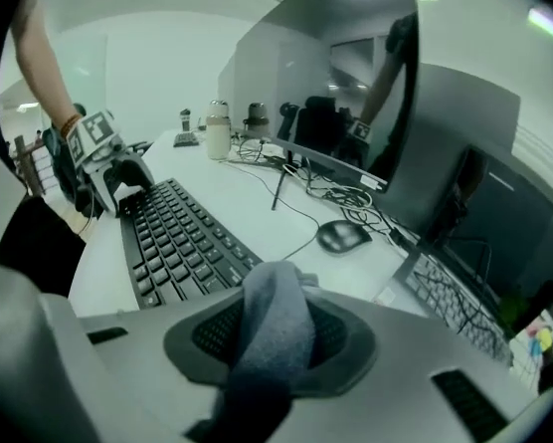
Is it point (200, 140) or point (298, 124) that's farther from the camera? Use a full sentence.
Seen from the camera, of point (200, 140) and point (298, 124) the further one is point (200, 140).
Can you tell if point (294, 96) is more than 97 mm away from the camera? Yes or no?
yes
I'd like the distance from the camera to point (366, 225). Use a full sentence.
The distance from the camera to point (366, 225) is 286 mm.
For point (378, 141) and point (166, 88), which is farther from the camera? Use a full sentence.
In this photo, of point (378, 141) and point (166, 88), the more distant one is point (166, 88).
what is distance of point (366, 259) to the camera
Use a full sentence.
The range from the camera to point (366, 259) is 214 mm.
